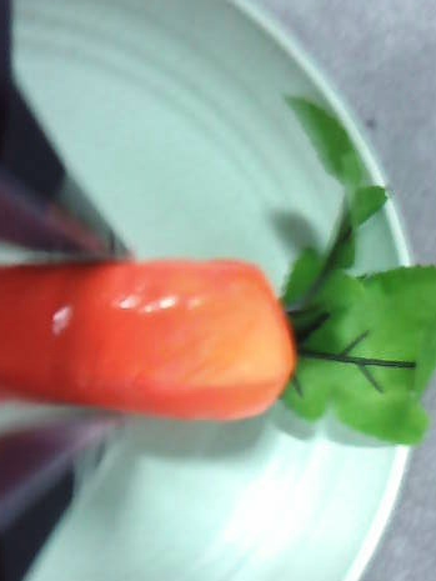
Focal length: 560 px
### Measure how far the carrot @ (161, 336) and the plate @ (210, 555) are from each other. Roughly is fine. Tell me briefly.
7 cm

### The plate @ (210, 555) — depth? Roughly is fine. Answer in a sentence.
That's 14 cm.

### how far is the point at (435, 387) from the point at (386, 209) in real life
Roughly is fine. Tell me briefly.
approx 7 cm

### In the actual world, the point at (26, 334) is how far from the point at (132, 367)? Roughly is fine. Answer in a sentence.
The distance is about 2 cm.

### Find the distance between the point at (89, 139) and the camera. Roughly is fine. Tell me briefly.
Estimated at 16 cm.

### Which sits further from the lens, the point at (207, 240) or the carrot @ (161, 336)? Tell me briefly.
The point at (207, 240), I'd say.

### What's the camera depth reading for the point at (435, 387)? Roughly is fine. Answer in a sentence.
Its depth is about 18 cm.

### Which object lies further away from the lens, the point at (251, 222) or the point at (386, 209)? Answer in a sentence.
I think the point at (251, 222).

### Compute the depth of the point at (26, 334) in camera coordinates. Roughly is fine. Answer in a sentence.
Its depth is about 11 cm.

